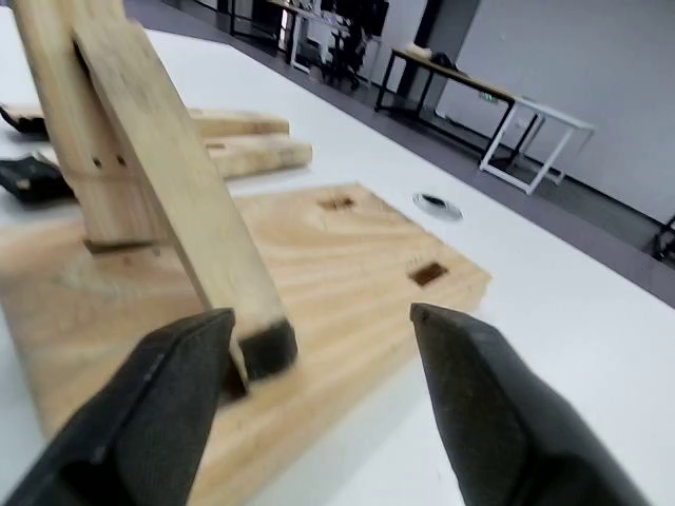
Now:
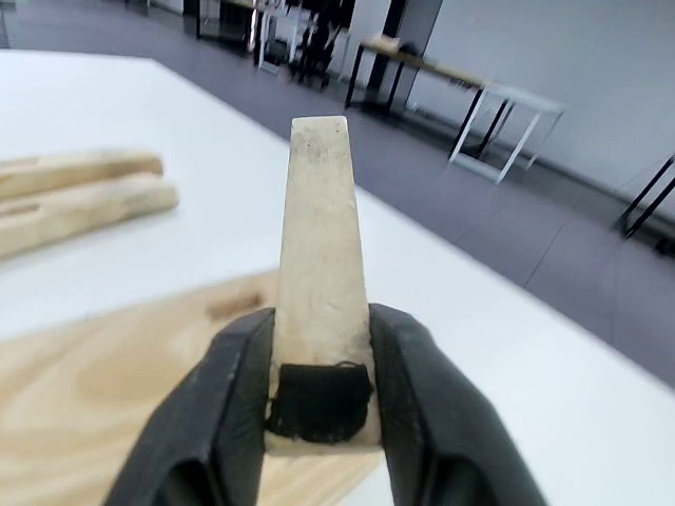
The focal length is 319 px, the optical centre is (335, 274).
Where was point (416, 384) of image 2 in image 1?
on the gripper
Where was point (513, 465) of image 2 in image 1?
on the gripper
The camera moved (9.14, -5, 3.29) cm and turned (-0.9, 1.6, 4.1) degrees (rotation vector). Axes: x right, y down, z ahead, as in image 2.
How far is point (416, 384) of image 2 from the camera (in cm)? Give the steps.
In image 1: it moves with the camera, so can't triangulate
Depth by eye: about 6.0 cm
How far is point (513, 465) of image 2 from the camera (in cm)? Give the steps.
In image 1: it moves with the camera, so can't triangulate
Depth by eye: about 4.8 cm
